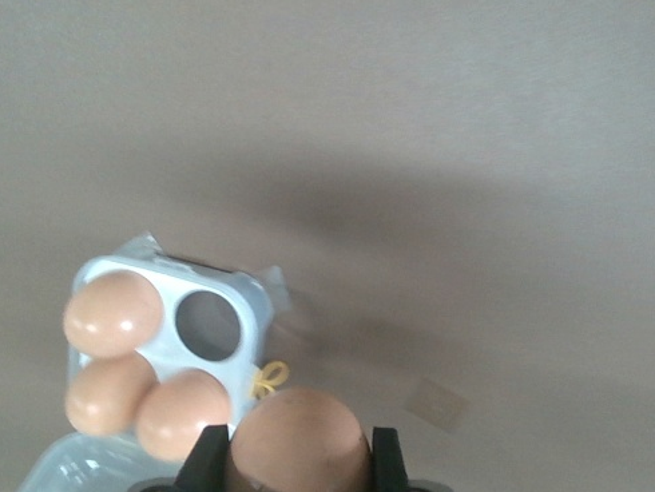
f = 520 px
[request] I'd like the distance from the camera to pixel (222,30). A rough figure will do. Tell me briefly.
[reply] From the viewpoint of this photo, pixel (222,30) is 27 centimeters away.
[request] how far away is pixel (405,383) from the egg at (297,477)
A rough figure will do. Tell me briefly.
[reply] The actual distance between the egg at (297,477) and pixel (405,383) is close to 16 centimeters.
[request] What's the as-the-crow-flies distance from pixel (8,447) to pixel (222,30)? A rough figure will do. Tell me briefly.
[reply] From pixel (8,447) to pixel (222,30) it is 31 centimeters.
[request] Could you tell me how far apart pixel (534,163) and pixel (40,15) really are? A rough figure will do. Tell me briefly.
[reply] The estimated distance from pixel (40,15) to pixel (534,163) is 27 centimeters.
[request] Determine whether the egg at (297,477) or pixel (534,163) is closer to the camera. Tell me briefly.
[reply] Of the egg at (297,477) and pixel (534,163), the shallower in depth is the egg at (297,477).
